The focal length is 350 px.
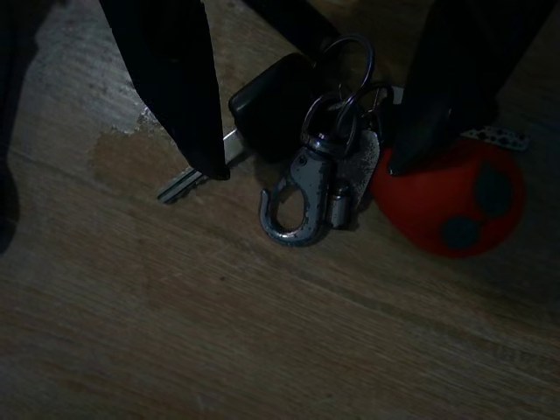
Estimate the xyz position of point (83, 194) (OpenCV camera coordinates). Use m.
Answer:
(-0.080, -0.009, 0.139)

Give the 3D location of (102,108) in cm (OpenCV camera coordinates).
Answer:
(-7.0, -4.3, 13.5)

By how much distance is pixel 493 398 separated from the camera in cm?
13.4

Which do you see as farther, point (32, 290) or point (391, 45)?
point (32, 290)

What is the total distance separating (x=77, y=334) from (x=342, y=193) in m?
0.131

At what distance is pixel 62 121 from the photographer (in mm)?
136

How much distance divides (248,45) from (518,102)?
0.096 meters

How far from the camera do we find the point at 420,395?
5.40 inches

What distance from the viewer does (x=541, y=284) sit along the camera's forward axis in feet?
0.410

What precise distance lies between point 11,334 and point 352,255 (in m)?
0.157

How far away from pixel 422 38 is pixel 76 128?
128 millimetres

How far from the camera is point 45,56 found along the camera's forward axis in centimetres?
13.5

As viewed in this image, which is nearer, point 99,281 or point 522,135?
point 522,135

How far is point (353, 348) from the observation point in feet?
0.450

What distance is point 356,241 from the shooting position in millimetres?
129

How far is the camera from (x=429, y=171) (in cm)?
9.8

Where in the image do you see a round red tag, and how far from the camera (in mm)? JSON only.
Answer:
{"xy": [451, 204], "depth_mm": 97}
